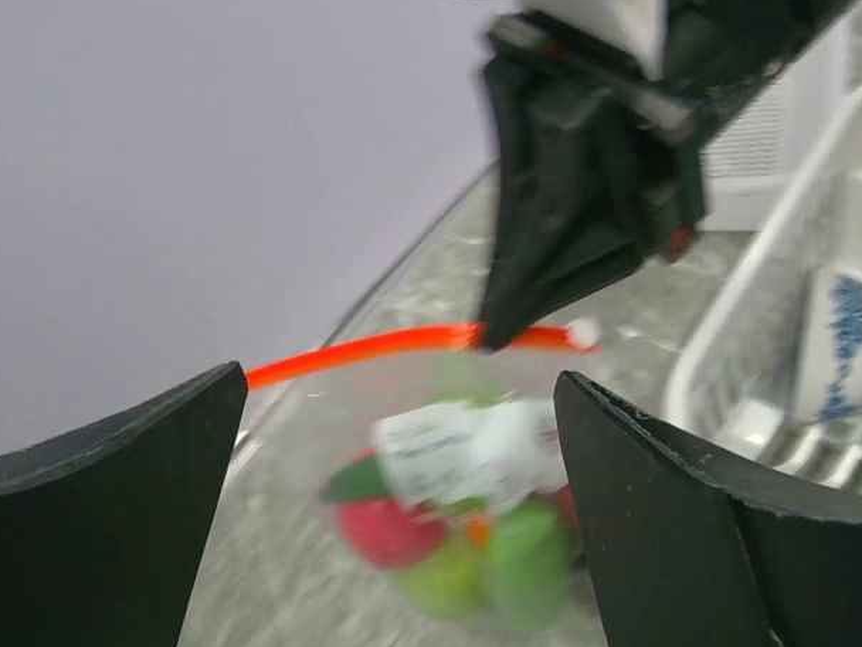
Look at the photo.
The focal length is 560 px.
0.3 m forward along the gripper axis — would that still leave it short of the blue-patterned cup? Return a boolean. false
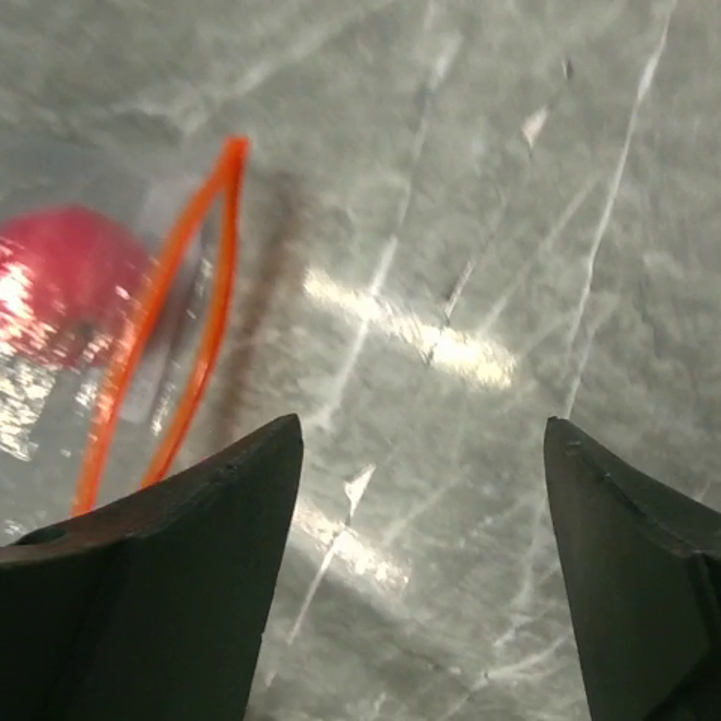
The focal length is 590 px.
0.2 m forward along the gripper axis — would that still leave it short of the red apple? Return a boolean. false
